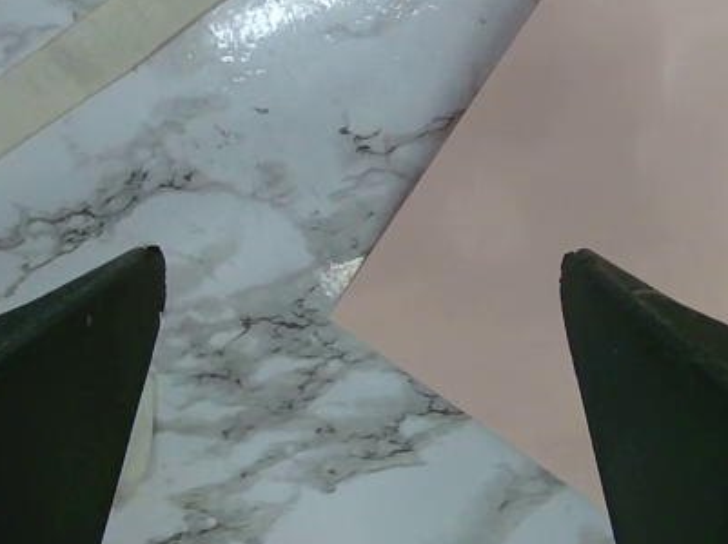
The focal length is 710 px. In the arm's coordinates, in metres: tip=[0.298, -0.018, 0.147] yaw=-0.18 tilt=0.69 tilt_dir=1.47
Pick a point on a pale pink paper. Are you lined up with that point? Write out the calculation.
Pale pink paper: pixel (725, 111)
Spot straight below the gripper: (395, 160)
Error right in the picture ≈ 0.124 m
Error up in the picture ≈ 0.019 m
Picture right, in the arm's axes = (cos(yaw), sin(yaw)) = (cos(-0.18), sin(-0.18)) = (0.984, -0.179)
Picture up, in the arm's axes = (-sin(yaw), cos(yaw)) = (0.179, 0.984)
Move = error right × picture right + error up × picture up = 0.124 × (0.984, -0.179) + 0.019 × (0.179, 0.984) = (0.125, -0.003) m
Target = tip + move = (0.298, -0.018) + (0.125, -0.003) = (0.423, -0.021) m
Length of the move = √(0.125² + (-0.003)²) = 0.125 m
Lined up (within 0.02 m)? 0.125 ≥ 0.02, so no
